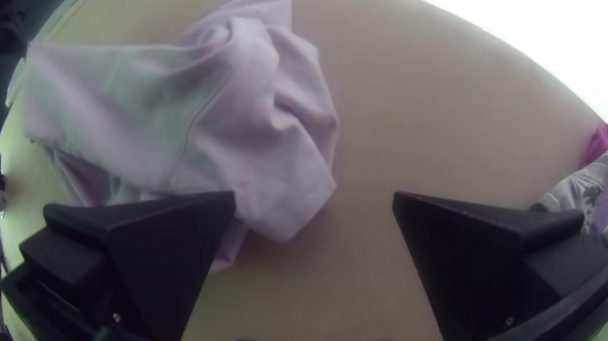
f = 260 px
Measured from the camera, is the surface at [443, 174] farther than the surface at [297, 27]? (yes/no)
no
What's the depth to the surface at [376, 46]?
21.5 centimeters
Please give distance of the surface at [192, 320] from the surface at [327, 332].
10.3 centimeters
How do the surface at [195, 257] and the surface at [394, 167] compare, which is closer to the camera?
the surface at [195, 257]
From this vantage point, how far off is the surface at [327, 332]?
15.5 centimeters
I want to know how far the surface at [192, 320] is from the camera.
16.5 centimeters
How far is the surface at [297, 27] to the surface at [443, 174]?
19.7 centimeters
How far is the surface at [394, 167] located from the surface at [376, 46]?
11.9 centimeters
